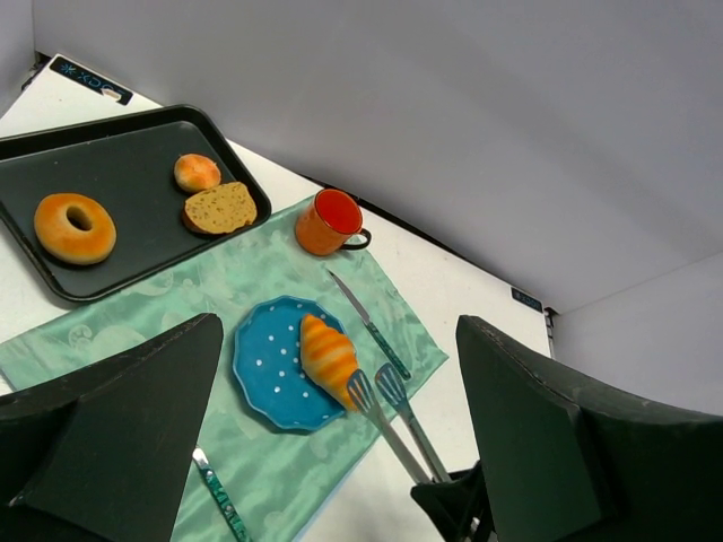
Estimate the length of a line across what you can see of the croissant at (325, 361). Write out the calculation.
Real size ≈ 7.7 cm
Edge pixels: (302, 361), (356, 361)
Size in the image = 356 - 302 = 54 px
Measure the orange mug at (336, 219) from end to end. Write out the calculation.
Real size ≈ 10.9 cm
Edge pixels: (296, 227), (361, 215)
Size in the image = √((361 - 296)² + (227 - 215)²) = 66 px
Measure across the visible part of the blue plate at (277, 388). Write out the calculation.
Real size ≈ 19.2 cm
Edge pixels: (288, 296), (288, 428)
Size in the image = 428 - 296 = 132 px
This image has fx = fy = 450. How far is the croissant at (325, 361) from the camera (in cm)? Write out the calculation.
Depth = focal length × real size / size in the image = 450 × 7.7 / 54 = 64.2 cm
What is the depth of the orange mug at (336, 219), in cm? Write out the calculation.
Depth = focal length × real size / size in the image = 450 × 10.9 / 66 = 74.3 cm
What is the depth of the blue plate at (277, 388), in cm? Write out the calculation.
Depth = focal length × real size / size in the image = 450 × 19.2 / 132 = 65.5 cm
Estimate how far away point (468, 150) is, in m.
0.773
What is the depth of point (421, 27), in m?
0.611
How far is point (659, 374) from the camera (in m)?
0.866
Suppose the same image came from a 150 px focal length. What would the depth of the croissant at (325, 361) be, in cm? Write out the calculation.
Depth = focal length × real size / size in the image = 150 × 7.7 / 54 = 21.4 cm
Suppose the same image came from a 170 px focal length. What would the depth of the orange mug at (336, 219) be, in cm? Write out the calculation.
Depth = focal length × real size / size in the image = 170 × 10.9 / 66 = 28.1 cm
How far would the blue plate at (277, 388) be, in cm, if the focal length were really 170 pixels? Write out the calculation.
Depth = focal length × real size / size in the image = 170 × 19.2 / 132 = 24.7 cm
